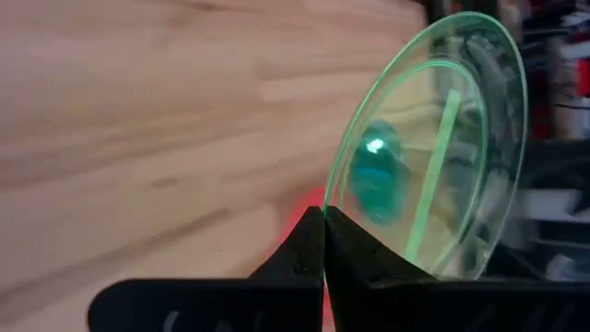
### Need the farther of pixel (206, 115) and pixel (344, 257) from the camera. Answer in a sentence.
Depth comparison of pixel (206, 115) and pixel (344, 257): the farther is pixel (206, 115).

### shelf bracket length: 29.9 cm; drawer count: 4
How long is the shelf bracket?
The shelf bracket is 29.9 cm long.

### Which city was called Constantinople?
Istanbul

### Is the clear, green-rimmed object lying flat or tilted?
It is tilted up at a steep angle.

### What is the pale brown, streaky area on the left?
A wooden surface

### Work out whether the wooden bench at (138, 120) or pixel (329, 239) is the more distant one. Answer in a sentence.
Of the wooden bench at (138, 120) and pixel (329, 239), the camera is farther from the wooden bench at (138, 120).

### Could you check which is nearer to the camera, pixel (89, 266) or pixel (366, 56)? Answer in a sentence.
In the comparison between pixel (89, 266) and pixel (366, 56), the closer to the camera is pixel (89, 266).

### Give me the depth of pixel (303, 40). Measure in centimeters. Answer in a sentence.
Along the camera's viewing axis, pixel (303, 40) is 33.8 cm out.

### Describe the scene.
A clear, round object with a green rim is at the black gripper, above a light wooden surface. Behind it are a blurry teal object and a red one. The upper right has dark, out-of-focus clutter.

